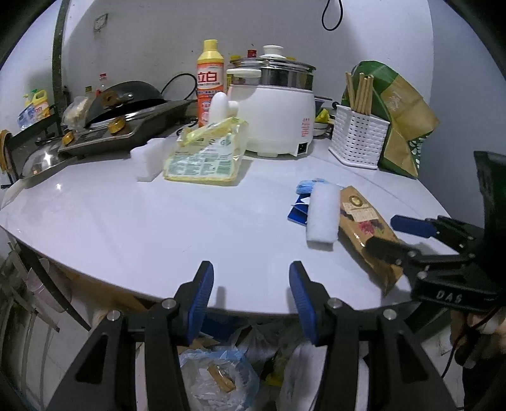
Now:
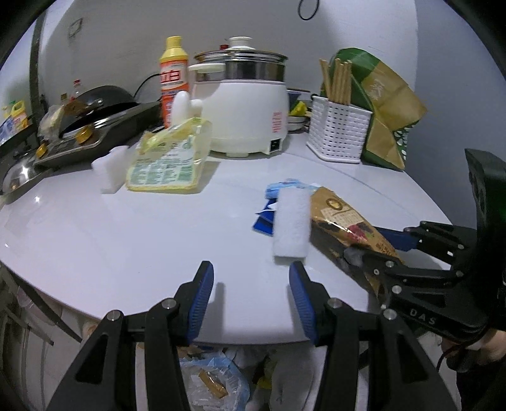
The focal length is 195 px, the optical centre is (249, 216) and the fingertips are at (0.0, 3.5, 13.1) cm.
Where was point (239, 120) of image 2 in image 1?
[272, 123]
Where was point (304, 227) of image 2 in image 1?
[335, 216]
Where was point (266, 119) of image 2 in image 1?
[296, 124]
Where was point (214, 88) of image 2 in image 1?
[250, 91]
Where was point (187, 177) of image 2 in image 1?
[226, 170]
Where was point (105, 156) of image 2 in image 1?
[143, 146]
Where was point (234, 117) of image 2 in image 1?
[267, 120]
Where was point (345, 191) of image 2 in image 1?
[365, 192]
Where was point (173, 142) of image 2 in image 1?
[212, 138]
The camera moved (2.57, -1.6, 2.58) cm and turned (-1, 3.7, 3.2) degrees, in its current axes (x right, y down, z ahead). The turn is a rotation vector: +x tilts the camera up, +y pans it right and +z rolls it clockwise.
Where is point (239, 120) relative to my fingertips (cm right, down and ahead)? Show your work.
In image 1: (272, 123)
Lens distortion: too large to triangulate
Estimated depth ≈ 27.1 cm
Right of the camera ≈ -1.5 cm
Down from the camera ≈ -14.5 cm
From the fingertips = (right, down, depth) - fingertips = (-1.5, -14.5, 27.1) - (0.0, 3.5, 13.1) = (-1.5, -18.0, 14.0) cm
Between the fingers? no
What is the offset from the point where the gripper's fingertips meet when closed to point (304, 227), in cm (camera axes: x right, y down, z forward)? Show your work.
In image 1: (335, 216)
Lens distortion: small
Without the rotation = (335, 216) rotated by (1, -3.7, -3.2) degrees = (320, 208)
Parallax in y = 208 - 227 = -19 px
Pixels from centre = 208 - 216 = -8 px
Depth = (focal length · move down - pixels from centre · move ahead) / parallax = (195 · (-1.6) - (-8) · 2.58) / (-19) = (-312 - (-20.64)) / (-19) = -291.36 / (-19) = 15.3 cm
Right of the camera = (x - centre x) · depth / focal length = (304 - 249) · 15.3 / 195 = 4.3 cm
Down from the camera = (y - centre y) · depth / focal length = (227 - 216) · 15.3 / 195 = 0.9 cm
From the fingertips = (right, down, depth) - fingertips = (4.3, 0.9, 15.3) - (0.0, 3.5, 13.1) = (4.3, -2.6, 2.2) cm
Between the fingers? no
